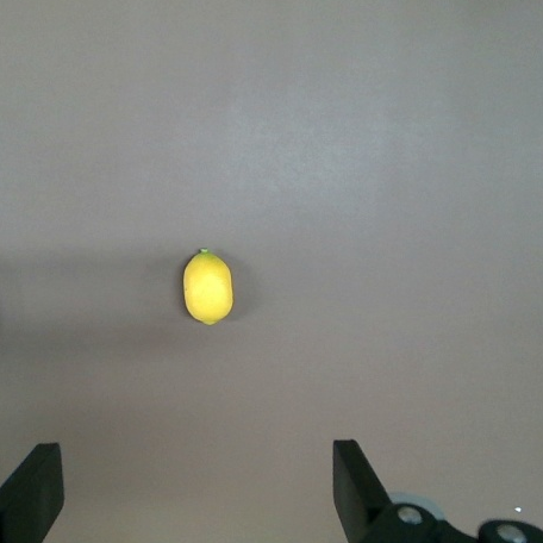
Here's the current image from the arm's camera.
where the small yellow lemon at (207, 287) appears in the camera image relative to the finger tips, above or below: Above.
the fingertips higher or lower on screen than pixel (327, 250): Lower.
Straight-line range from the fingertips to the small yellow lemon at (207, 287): 389 mm.
